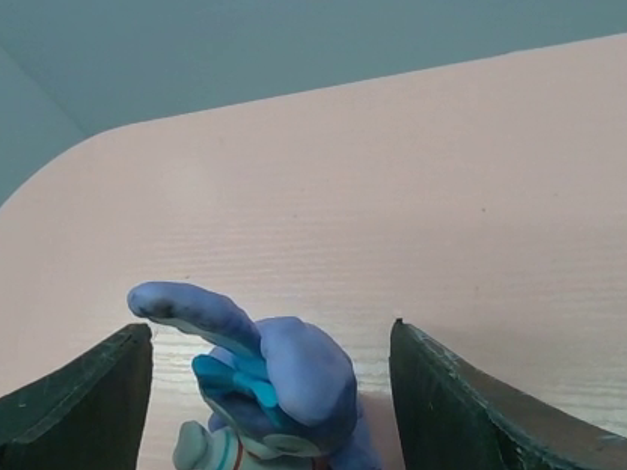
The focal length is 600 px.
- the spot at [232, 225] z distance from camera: 8.4 in.
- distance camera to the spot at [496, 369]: 6.1 in.
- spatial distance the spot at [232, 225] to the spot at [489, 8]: 14.4 in.
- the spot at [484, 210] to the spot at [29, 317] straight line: 7.1 in.
